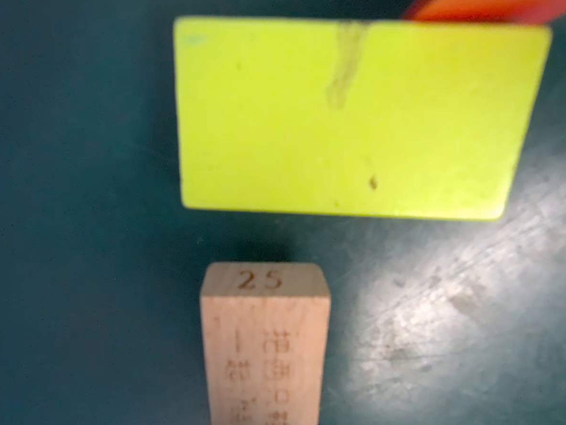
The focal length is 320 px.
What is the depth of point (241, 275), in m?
0.066
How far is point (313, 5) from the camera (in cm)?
6.1
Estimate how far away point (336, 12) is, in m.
0.062
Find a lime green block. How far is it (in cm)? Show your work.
Position in the image: (336, 118)
Edges: (177, 112), (527, 123)
Size in pixels = √((527 − 177)² + (123 − 112)²) = 350 px
Actual size ≈ 5.9 cm
Distance = focal length × actual size / size in pixels = 320 × 5.9 / 350 = 5.4 cm
